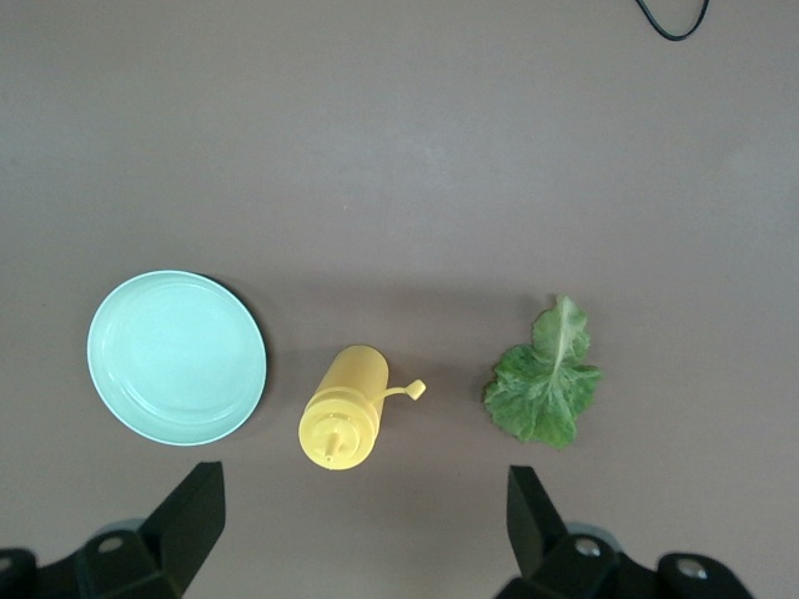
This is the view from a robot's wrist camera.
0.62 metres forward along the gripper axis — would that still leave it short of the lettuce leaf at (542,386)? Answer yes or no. No.
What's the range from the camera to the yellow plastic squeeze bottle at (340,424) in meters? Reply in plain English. Depth: 0.366 metres.
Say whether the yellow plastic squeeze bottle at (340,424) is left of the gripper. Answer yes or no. Yes.
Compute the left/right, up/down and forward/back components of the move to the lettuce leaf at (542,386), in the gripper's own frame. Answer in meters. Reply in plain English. Using the gripper's own axes, the move from the fingertips to the lettuce leaf at (542,386) is 0.165 metres to the right, 0.073 metres down and 0.350 metres forward.
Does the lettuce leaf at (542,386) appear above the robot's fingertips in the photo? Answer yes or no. Yes.
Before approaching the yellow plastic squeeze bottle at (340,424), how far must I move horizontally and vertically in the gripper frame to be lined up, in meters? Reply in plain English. Move the gripper 0.035 metres to the left and 0.057 metres down.
